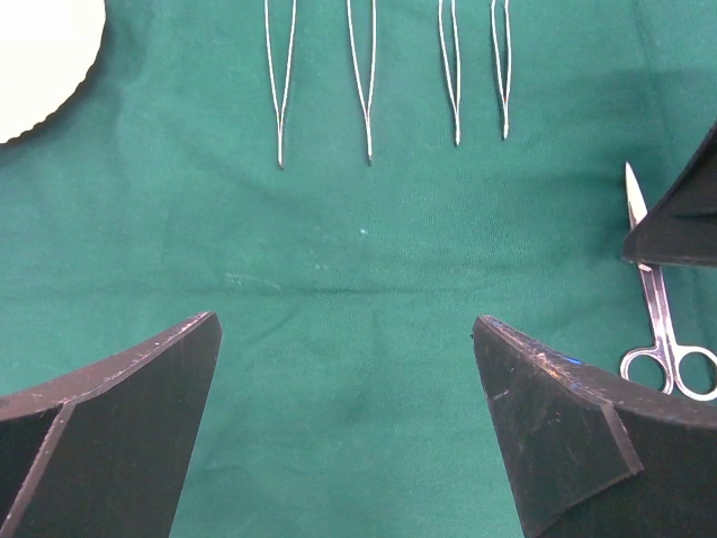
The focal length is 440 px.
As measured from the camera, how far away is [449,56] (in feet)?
0.919

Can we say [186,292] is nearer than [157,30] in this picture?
Yes

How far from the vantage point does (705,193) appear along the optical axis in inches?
7.71

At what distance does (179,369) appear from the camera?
0.115 m

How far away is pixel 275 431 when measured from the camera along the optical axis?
22.7cm

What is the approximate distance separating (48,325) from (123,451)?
0.199 m

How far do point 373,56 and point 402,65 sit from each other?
0.019 metres

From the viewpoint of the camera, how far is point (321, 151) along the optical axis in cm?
26.4

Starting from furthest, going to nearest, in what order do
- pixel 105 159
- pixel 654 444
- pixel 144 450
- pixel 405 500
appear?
pixel 105 159
pixel 405 500
pixel 144 450
pixel 654 444

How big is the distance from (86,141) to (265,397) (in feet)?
0.629

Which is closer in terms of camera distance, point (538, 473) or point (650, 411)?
point (650, 411)

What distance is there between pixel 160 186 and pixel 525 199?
8.44 inches

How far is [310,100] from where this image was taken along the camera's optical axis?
272mm

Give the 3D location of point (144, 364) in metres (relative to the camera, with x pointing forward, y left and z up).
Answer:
(0.097, 0.048, -0.021)

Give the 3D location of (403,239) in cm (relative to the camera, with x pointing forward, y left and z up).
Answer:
(25.1, -2.5, 1.7)

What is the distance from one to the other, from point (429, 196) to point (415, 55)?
0.315 ft

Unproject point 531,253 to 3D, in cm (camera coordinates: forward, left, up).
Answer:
(24.9, -9.7, 0.9)

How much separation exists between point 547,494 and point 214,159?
240 mm

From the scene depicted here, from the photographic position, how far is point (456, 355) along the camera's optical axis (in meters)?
0.236

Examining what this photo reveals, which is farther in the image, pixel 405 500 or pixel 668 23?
pixel 668 23

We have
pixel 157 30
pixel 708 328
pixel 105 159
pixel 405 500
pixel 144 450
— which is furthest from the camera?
pixel 157 30

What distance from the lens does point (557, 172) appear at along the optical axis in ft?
0.856

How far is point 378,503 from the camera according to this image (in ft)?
0.718
